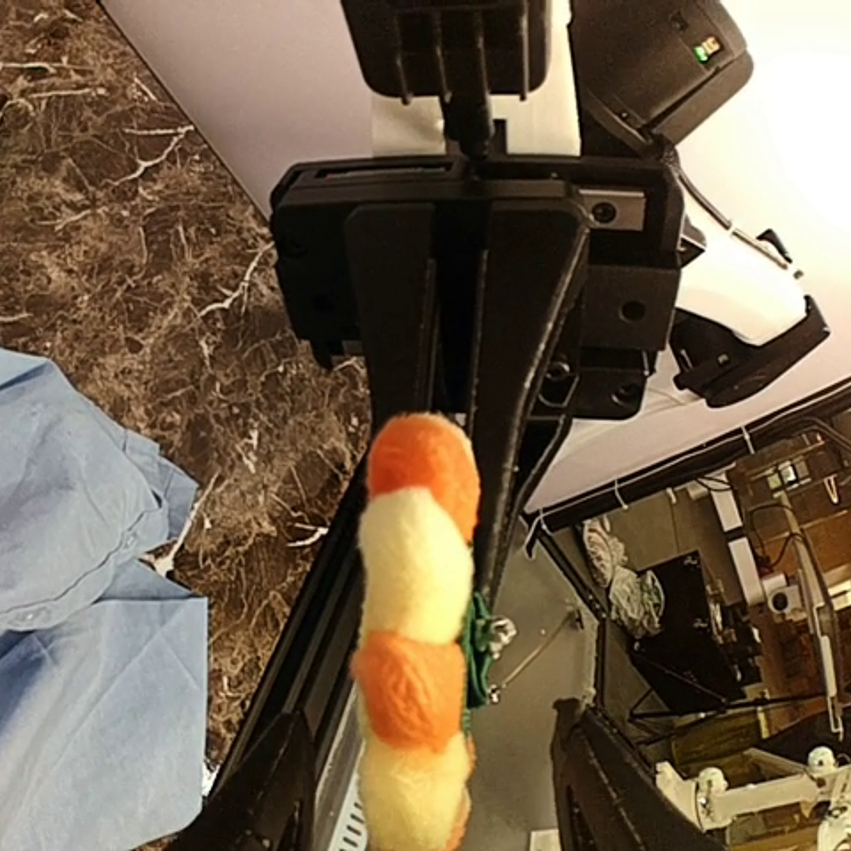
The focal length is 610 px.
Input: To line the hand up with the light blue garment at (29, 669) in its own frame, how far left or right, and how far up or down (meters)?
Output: The gripper should go 0.19 m left and 0.12 m down.
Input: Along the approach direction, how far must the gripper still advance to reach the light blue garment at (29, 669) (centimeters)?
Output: Approx. 11 cm.
